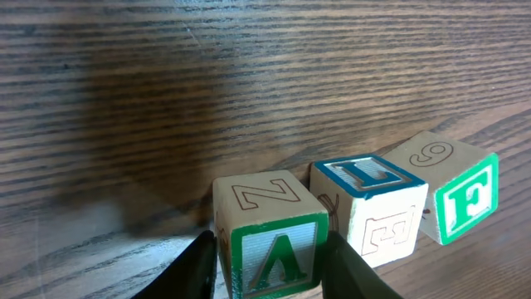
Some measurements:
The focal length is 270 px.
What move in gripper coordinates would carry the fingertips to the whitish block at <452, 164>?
7.0cm right; 2.4cm up; 1.6cm forward
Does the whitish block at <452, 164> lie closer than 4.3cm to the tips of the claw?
no
